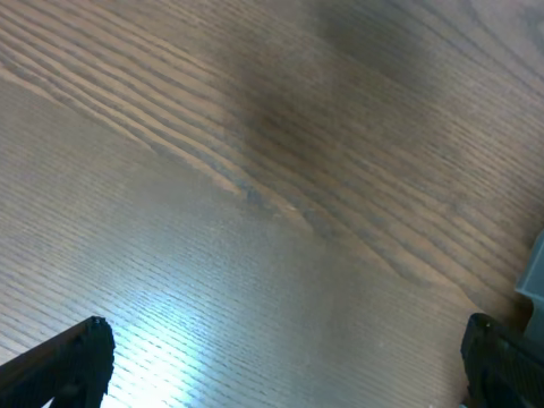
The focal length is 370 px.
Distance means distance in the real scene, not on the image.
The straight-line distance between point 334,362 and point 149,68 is 270 mm.
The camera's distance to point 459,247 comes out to 299 mm.
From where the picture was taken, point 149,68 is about 284 mm away.
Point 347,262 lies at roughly 291 mm from the camera.
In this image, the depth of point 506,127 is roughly 307 mm.
